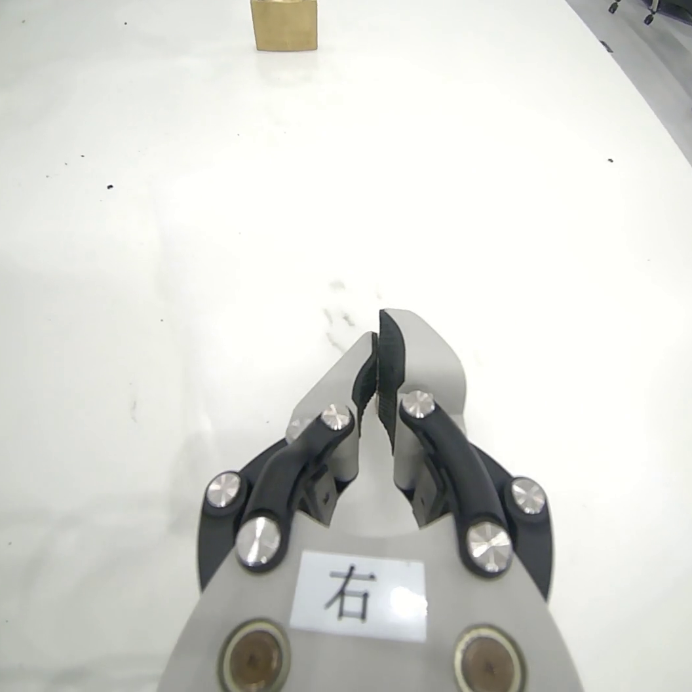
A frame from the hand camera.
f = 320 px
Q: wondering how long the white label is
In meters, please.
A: roughly 0.022 metres
